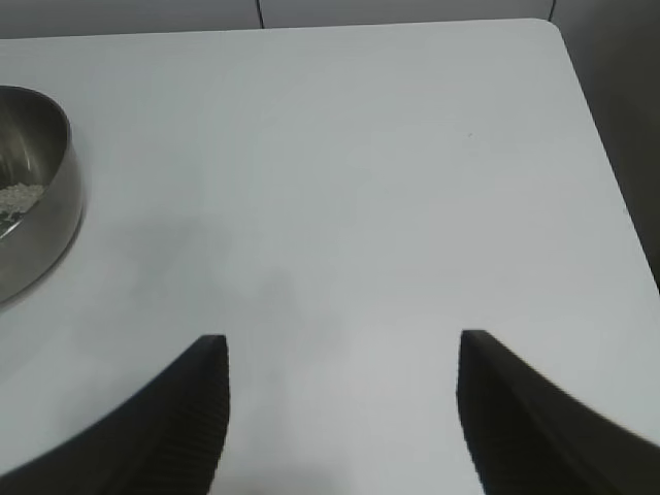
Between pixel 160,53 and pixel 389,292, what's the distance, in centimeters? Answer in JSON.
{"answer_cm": 41}

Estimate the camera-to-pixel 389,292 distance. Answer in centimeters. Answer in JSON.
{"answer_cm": 38}

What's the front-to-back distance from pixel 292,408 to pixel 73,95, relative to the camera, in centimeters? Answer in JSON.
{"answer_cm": 23}

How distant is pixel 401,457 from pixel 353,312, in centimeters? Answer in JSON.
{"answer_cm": 10}

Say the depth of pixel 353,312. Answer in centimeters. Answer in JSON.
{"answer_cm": 37}

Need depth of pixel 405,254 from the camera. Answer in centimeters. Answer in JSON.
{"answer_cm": 41}

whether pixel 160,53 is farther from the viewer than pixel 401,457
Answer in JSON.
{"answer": true}

